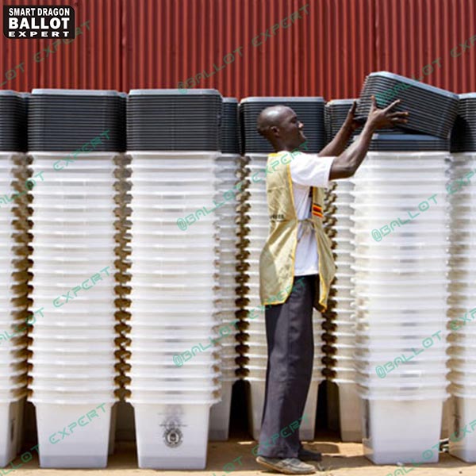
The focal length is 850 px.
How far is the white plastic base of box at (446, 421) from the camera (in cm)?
556.6
